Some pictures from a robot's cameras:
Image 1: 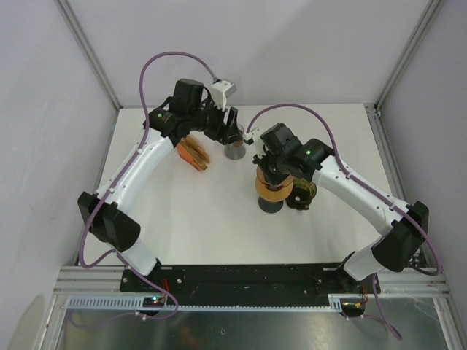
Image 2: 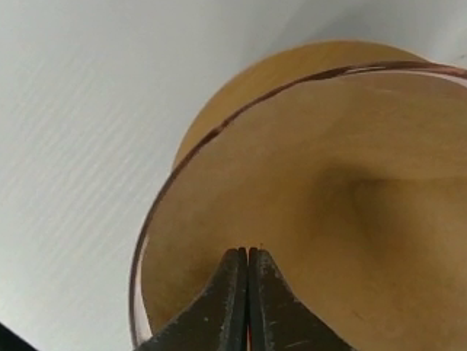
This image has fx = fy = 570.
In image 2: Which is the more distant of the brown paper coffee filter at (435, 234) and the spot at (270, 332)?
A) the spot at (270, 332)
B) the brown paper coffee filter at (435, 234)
B

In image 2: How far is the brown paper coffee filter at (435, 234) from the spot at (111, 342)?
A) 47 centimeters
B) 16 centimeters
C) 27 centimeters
C

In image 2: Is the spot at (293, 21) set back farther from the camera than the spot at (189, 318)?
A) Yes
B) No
A

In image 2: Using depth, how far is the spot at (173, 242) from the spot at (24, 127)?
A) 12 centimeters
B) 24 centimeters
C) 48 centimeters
B

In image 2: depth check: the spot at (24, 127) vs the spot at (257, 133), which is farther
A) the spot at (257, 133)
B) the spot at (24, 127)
B

